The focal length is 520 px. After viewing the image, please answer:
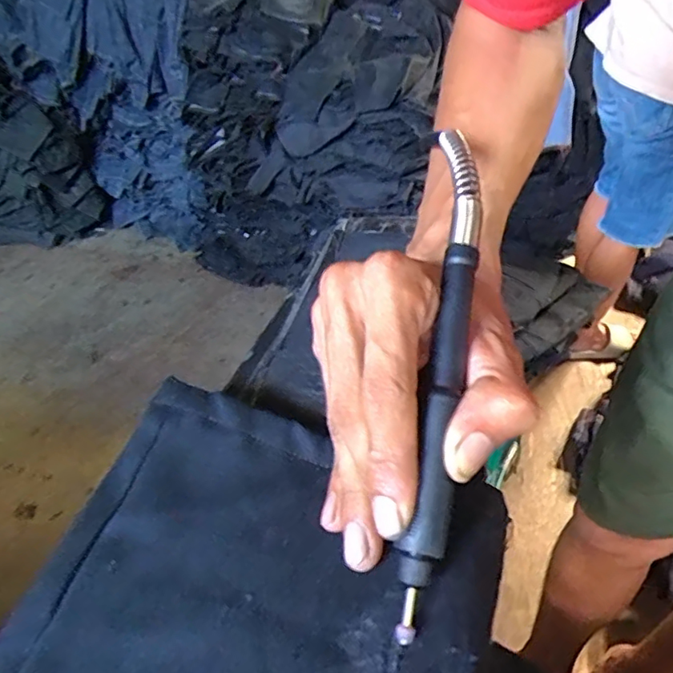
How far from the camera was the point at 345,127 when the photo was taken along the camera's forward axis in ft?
4.40

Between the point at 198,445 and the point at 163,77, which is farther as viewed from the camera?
the point at 163,77

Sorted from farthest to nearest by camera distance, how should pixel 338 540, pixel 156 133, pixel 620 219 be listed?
pixel 156 133
pixel 620 219
pixel 338 540

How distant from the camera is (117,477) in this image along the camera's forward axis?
0.26m

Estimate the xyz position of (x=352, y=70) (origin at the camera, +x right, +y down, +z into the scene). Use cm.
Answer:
(4.1, -69.2, 136.8)

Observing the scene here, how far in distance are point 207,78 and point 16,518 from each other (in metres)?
1.30

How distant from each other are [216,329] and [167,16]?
978 millimetres

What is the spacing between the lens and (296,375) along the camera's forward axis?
11.53 inches

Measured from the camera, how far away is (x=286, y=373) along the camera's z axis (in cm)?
29.5

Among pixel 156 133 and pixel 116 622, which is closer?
pixel 116 622

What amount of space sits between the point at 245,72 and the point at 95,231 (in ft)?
3.46

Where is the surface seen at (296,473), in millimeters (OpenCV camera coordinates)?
(-18, 62, 237)

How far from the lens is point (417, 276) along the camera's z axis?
204 millimetres

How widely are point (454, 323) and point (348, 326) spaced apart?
43mm

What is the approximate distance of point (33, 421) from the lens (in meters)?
1.45

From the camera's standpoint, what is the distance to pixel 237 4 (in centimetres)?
149.5

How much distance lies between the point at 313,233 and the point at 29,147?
51.32 inches

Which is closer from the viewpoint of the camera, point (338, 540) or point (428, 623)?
point (428, 623)

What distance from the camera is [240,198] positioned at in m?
1.70

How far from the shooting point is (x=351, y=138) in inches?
52.98

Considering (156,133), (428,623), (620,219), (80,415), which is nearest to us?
(428,623)

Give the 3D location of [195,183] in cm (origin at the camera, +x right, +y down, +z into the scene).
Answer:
(-49.4, -54.0, 184.6)

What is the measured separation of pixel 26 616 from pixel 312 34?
62.94 inches
